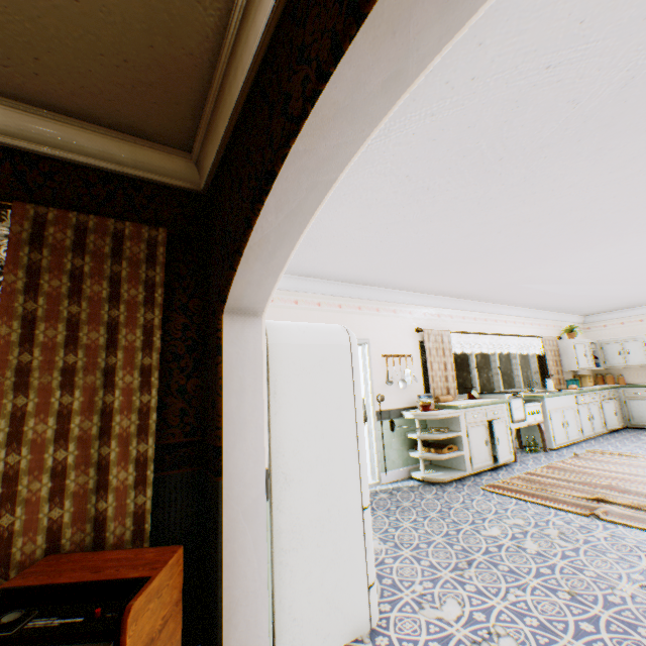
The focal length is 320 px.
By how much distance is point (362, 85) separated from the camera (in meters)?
0.99

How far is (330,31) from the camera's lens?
0.92 metres

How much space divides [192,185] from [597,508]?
518 centimetres

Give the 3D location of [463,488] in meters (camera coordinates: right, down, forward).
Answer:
(2.04, 2.39, 4.67)

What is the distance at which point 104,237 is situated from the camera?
6.19 ft

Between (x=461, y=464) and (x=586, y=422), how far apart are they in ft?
14.9

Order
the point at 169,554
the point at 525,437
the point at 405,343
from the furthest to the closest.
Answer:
the point at 525,437, the point at 405,343, the point at 169,554

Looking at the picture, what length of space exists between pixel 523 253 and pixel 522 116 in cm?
285

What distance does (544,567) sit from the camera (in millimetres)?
2656

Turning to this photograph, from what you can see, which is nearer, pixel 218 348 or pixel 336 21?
pixel 336 21

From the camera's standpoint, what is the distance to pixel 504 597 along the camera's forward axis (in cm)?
233

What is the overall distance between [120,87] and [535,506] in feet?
18.0

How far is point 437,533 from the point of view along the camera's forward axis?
3.35 metres

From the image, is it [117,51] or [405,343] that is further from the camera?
[405,343]

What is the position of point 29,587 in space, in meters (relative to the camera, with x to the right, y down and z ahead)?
(-1.10, 1.00, 1.22)

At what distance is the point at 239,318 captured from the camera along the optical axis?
6.38ft

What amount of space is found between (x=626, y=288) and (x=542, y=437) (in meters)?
3.59

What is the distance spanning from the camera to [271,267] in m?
1.75

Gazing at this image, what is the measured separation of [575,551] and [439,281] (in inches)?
150

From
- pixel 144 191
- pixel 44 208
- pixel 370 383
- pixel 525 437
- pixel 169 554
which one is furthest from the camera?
pixel 525 437

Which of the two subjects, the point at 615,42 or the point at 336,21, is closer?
the point at 336,21

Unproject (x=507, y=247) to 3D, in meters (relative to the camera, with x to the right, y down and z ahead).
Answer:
(2.41, -0.99, 4.23)

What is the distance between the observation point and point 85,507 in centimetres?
164
